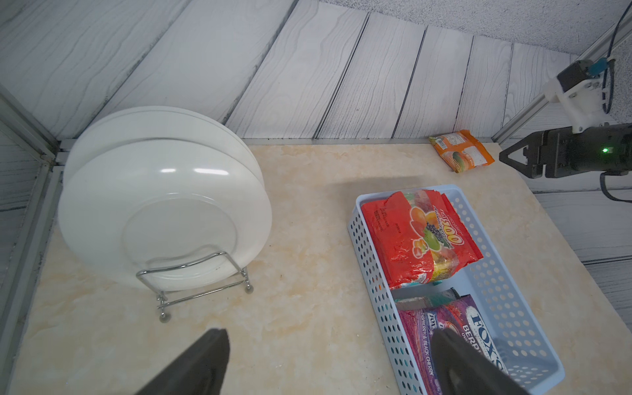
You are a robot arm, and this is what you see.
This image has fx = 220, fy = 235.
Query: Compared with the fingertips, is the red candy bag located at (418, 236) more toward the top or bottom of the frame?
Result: Top
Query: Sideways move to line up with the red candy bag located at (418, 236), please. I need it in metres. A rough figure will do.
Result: 0.14 to the right
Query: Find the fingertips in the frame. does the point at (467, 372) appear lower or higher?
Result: Lower
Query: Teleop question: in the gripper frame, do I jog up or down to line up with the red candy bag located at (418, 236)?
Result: down
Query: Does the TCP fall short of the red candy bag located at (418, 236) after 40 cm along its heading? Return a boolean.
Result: False
